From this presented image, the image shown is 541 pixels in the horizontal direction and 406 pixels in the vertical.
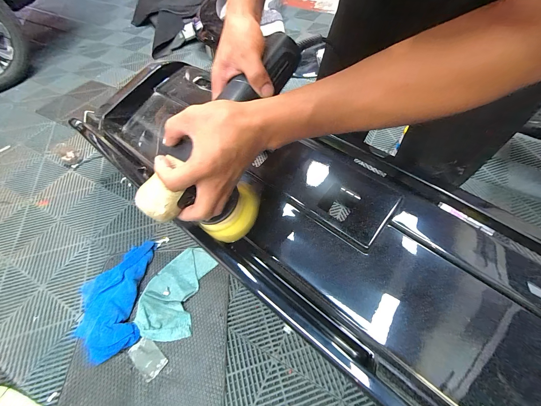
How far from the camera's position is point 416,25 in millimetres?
352

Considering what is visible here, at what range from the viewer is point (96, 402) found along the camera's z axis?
0.642 metres

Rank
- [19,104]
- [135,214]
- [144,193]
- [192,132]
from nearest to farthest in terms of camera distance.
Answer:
[192,132], [144,193], [135,214], [19,104]

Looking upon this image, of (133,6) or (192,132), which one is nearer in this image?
(192,132)

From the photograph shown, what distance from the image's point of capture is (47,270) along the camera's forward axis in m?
0.841

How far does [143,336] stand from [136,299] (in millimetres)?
118

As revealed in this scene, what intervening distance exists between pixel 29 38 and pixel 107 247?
158.2 cm

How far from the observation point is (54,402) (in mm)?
639

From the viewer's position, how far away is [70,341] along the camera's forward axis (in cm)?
71.4

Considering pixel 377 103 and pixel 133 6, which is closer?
pixel 377 103

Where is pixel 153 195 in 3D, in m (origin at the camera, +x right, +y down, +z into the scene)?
(-0.135, -0.009, 0.276)

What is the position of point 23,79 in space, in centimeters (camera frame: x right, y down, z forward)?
(-150.5, -75.0, 146.2)

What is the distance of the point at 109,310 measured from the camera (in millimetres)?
726

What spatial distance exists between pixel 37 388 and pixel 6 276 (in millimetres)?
408

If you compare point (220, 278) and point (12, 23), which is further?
point (12, 23)

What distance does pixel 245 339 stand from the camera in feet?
2.366

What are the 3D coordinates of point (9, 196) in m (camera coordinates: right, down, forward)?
(-1.086, -0.028, 0.999)

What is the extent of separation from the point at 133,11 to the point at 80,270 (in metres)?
2.266

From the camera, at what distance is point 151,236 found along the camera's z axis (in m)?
0.890

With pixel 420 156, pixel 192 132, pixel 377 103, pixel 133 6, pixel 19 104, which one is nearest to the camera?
pixel 377 103

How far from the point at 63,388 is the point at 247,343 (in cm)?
50.8

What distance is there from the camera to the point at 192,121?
25.3 cm

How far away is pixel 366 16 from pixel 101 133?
1.991ft
